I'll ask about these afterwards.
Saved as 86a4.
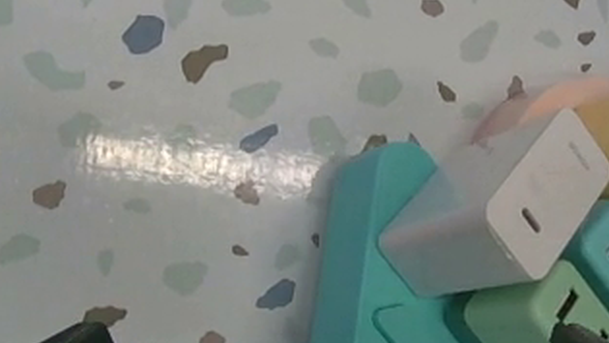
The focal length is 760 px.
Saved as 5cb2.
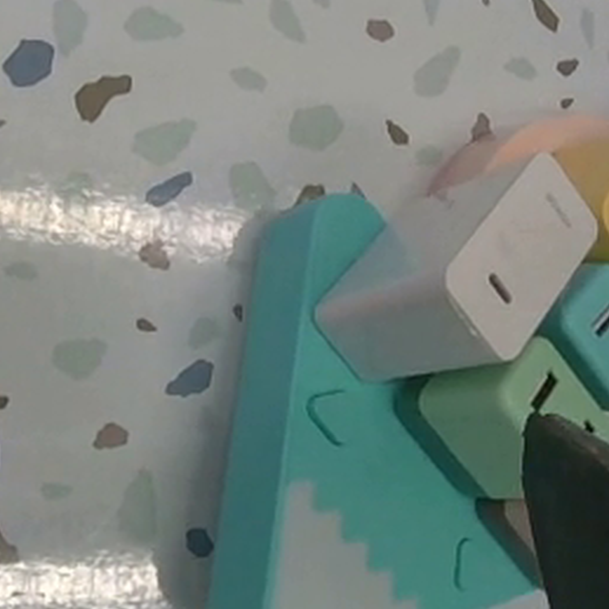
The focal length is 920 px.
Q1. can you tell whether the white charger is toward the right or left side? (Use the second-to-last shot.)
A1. right

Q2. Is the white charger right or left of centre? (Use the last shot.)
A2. right

